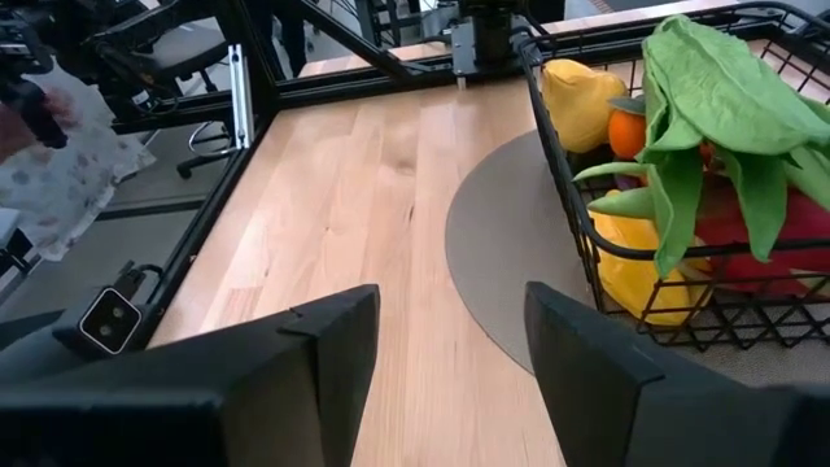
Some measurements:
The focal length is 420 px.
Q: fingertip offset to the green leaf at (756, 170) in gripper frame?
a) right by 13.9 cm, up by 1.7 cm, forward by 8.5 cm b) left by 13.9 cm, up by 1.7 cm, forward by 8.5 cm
a
